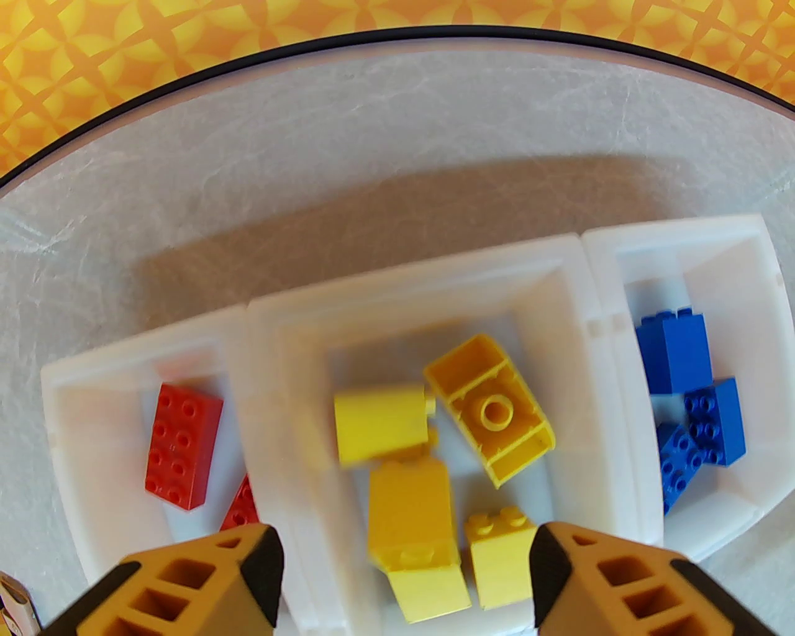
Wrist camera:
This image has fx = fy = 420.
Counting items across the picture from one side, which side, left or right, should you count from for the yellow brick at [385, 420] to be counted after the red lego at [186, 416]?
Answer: left
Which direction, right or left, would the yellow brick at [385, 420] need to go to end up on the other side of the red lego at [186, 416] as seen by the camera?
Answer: left
